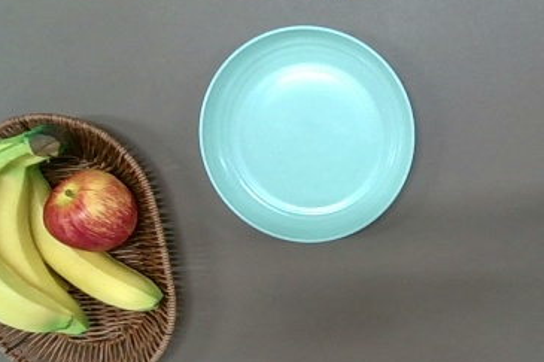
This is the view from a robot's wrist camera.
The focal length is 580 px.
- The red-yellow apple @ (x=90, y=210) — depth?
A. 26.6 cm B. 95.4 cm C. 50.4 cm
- C
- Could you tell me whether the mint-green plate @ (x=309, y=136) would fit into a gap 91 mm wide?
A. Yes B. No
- B
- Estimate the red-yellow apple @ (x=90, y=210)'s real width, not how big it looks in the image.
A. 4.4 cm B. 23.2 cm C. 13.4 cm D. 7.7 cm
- D
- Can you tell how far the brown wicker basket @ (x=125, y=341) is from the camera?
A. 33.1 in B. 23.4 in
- B
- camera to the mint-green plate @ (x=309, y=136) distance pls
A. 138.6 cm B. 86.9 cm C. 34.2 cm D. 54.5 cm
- D
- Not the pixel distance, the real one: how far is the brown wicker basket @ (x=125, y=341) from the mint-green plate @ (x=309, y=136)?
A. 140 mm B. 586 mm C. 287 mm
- C
